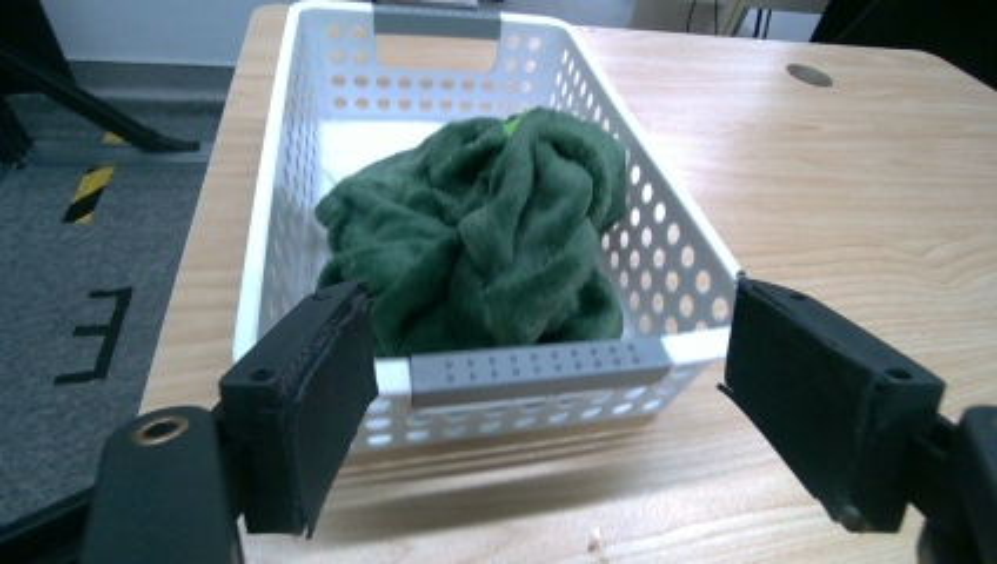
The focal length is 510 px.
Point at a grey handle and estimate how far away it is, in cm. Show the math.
Position in the image: (492, 374)
Edge pixels: (413, 382), (668, 360)
Apparent span = sqrt((668 - 413)**2 + (382 - 360)**2) = 256 px
Physical span ~ 7.9 cm
Distance = focal length * physical span / apparent span = 510 * 7.9 / 256 = 15.7 cm
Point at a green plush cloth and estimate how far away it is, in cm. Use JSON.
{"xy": [469, 222], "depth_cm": 18.9}
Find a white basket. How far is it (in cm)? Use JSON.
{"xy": [358, 109], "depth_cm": 34.1}
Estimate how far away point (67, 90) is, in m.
1.031
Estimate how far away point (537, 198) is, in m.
0.198
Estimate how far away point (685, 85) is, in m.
0.469
